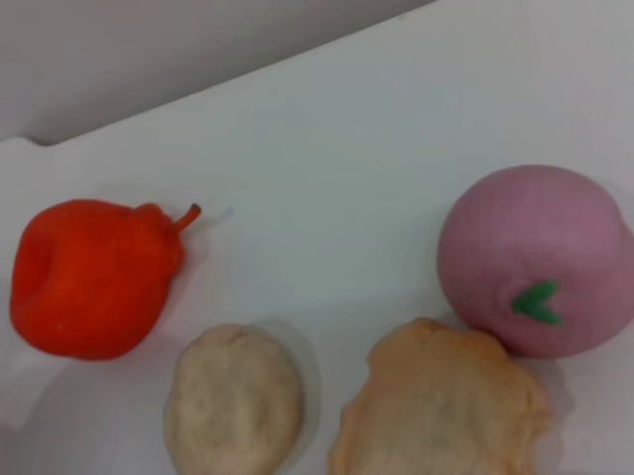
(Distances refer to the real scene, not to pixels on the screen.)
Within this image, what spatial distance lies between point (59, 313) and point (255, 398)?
0.363ft

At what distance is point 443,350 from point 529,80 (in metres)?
0.133

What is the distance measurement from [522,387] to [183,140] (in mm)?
254

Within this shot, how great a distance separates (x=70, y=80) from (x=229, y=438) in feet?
0.960

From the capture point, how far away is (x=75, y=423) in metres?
0.314

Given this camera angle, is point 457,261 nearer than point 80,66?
Yes

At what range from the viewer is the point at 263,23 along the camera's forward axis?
0.356m

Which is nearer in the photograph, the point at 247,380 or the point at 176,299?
the point at 247,380

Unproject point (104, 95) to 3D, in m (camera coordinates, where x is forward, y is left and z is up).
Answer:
(0.418, 0.152, 0.099)

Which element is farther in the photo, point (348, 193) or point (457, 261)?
point (348, 193)

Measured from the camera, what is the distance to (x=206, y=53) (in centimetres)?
37.8

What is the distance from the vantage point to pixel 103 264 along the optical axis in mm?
279

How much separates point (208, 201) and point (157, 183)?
4.8 cm

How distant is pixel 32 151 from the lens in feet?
1.455

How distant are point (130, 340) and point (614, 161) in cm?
23.2

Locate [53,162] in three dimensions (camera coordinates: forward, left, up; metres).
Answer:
(0.423, 0.189, 0.053)

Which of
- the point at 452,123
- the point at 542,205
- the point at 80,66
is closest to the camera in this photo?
the point at 542,205

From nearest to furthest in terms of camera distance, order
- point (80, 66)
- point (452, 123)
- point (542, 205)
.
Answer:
point (542, 205)
point (452, 123)
point (80, 66)

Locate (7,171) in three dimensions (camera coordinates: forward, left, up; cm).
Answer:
(45.0, 23.5, 5.0)

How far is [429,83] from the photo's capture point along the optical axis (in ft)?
0.935

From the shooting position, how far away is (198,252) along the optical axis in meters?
0.319

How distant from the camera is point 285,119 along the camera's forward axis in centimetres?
32.5

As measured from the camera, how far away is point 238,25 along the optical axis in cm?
35.7
